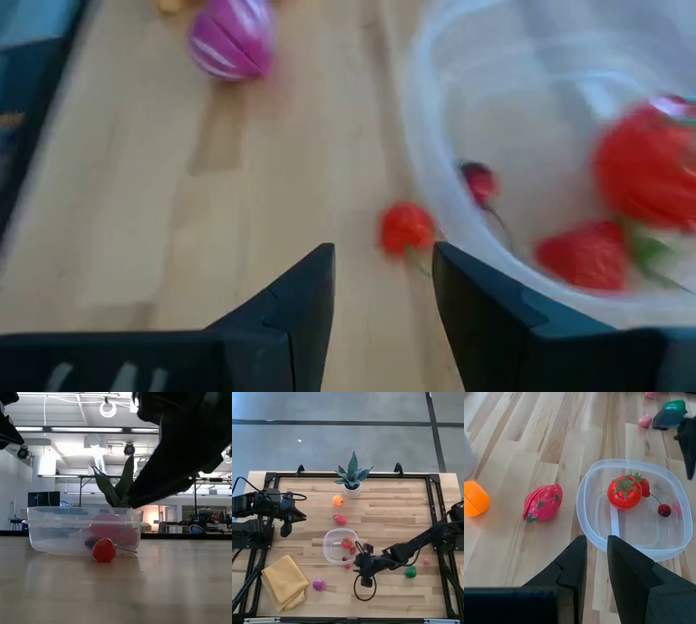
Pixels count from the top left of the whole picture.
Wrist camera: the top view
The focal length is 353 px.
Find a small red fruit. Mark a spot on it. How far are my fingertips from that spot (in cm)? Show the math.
Where the fingertips would meet: pixel (387, 258), depth: about 10.9 cm
Small red fruit: pixel (406, 228), depth: about 16.1 cm
Ahead = object depth - fingertip depth = 16.1 - 10.9 = 5.2 cm
Right of the fingertips: about 1.3 cm
Down from the fingertips: about -0.5 cm
Distance = sqrt(ahead^2 + right^2 + down^2) = sqrt(5.2^2 + 1.3^2 + (-0.5)^2) = 5.4 cm
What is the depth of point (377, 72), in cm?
21.9
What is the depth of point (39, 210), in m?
0.20
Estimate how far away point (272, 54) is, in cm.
23.4
